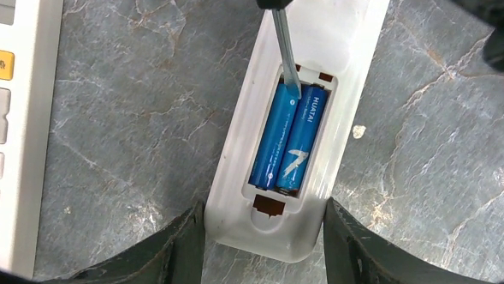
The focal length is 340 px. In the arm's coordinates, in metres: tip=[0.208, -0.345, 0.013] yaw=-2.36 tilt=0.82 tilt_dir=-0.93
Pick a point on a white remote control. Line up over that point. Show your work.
White remote control: at (334, 55)
Spot straight below the gripper: (265, 211)
Error right in the image ≈ 0.027 m
Error up in the image ≈ 0.066 m
Image right, in the arm's axes = (cos(yaw), sin(yaw)) = (cos(-2.36), sin(-2.36)) = (-0.710, -0.704)
Image up, in the arm's axes = (-sin(yaw), cos(yaw)) = (0.704, -0.710)
Move = error right × image right + error up × image up = 0.027 × (-0.710, -0.704) + 0.066 × (0.704, -0.710) = (0.027, -0.066) m
Goal = tip + move = (0.208, -0.345) + (0.027, -0.066) = (0.235, -0.411) m
Distance to move = √(0.027² + (-0.066)²) = 0.071 m
Lined up before moving (within 0.02 m)? 0.071 ≥ 0.02, so no
